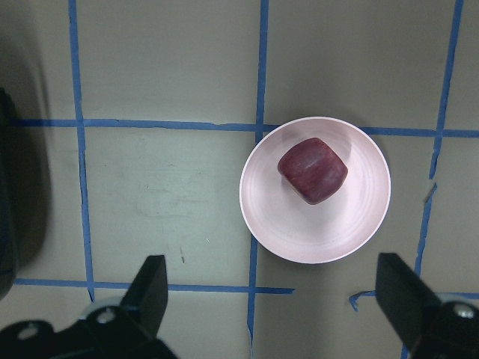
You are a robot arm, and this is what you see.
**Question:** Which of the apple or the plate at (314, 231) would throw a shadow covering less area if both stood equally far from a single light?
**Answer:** the apple

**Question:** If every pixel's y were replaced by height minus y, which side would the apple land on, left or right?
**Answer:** right

